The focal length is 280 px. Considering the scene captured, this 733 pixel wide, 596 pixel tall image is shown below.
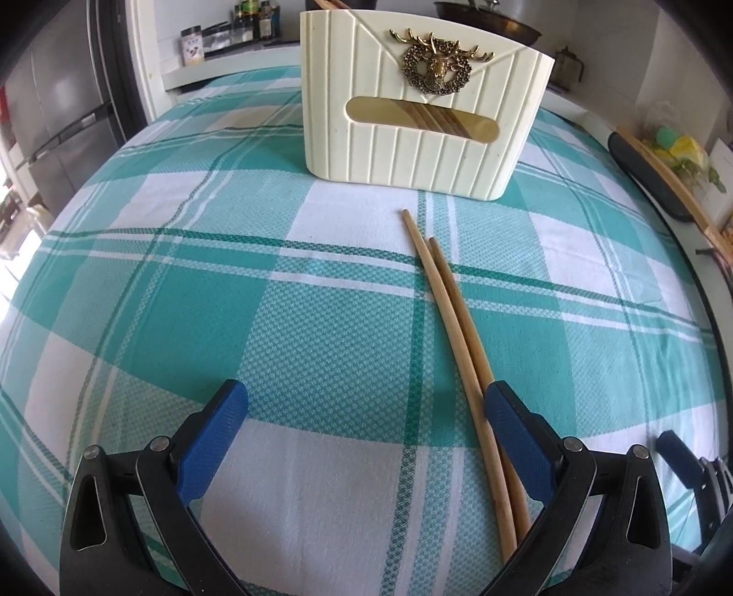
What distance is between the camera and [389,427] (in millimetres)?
105

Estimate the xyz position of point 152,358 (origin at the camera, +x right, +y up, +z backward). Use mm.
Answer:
(-106, -28, -111)

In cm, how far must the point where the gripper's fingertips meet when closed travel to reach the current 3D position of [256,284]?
7.1

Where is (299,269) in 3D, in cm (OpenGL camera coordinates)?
(-3.4, 1.8, -14.5)

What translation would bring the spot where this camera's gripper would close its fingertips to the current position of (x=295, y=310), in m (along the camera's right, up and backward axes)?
(-0.032, 0.031, -0.001)

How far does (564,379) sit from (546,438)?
0.073 meters

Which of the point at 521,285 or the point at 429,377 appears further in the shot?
the point at 521,285

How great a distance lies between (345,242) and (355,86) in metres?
0.094

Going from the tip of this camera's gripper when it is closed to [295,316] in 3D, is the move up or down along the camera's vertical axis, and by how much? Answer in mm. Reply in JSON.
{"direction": "up", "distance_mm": 29}

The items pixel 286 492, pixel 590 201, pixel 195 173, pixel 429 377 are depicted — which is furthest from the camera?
pixel 590 201

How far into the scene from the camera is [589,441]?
9.8cm

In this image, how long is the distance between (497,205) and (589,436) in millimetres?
172

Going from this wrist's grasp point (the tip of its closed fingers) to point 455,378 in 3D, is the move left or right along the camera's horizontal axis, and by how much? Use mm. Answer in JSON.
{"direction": "right", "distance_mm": 41}

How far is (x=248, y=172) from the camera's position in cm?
19.4

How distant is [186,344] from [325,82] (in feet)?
0.528

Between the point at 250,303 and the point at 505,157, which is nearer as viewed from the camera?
the point at 250,303

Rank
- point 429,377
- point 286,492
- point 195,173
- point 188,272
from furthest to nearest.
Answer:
point 195,173
point 188,272
point 429,377
point 286,492

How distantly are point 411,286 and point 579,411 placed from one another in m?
0.115

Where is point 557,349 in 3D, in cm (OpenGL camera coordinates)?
(10.6, -2.5, -12.7)

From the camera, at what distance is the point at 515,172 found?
0.226m

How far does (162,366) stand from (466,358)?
14.4 cm

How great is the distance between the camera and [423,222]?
0.171 metres

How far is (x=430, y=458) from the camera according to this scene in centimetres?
9.8

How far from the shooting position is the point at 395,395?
0.112 metres

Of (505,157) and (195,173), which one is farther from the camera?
(195,173)

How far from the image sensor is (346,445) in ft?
0.329

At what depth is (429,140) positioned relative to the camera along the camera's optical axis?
0.154m
